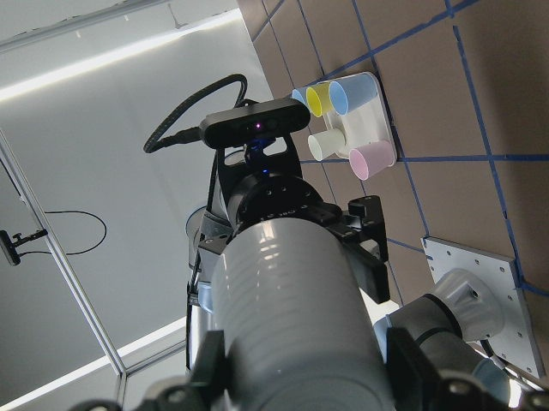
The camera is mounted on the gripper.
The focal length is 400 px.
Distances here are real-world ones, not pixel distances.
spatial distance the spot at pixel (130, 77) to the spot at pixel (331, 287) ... 231.5 centimeters
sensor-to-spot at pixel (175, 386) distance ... 11.2 centimeters
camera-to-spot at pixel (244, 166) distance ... 35.7 centimeters
